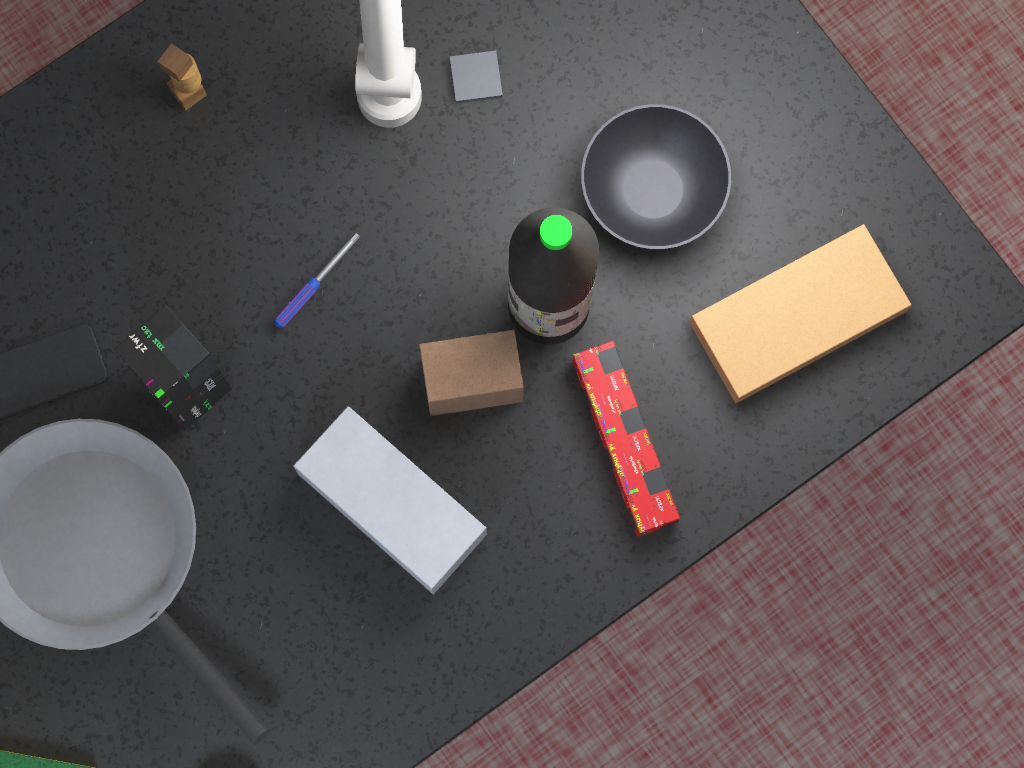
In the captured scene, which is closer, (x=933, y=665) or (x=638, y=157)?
(x=638, y=157)

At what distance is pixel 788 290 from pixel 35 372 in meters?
0.804

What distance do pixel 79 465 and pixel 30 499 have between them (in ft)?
0.203

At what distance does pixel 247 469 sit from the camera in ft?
7.724

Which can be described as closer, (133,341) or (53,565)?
(133,341)

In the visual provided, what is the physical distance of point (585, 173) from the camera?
7.763 feet

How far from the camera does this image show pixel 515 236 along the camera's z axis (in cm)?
215.6

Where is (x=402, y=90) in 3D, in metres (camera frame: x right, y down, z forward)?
(-0.115, -0.307, 2.327)

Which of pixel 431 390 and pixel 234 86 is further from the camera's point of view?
pixel 234 86

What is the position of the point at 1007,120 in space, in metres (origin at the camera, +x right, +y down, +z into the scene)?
(0.704, -0.375, 3.164)

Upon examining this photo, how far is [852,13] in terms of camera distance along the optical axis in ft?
10.474

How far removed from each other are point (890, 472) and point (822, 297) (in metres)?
0.766

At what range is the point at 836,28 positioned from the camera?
318.8 cm

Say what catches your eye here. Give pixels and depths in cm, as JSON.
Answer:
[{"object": "pan", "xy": [100, 546], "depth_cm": 233.4}, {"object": "screwdriver", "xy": [309, 288], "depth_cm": 237.7}]

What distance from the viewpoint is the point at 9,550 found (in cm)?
233.3

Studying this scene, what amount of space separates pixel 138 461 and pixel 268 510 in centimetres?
14.6

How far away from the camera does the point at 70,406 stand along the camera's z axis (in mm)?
2366

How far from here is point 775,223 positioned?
7.901 ft
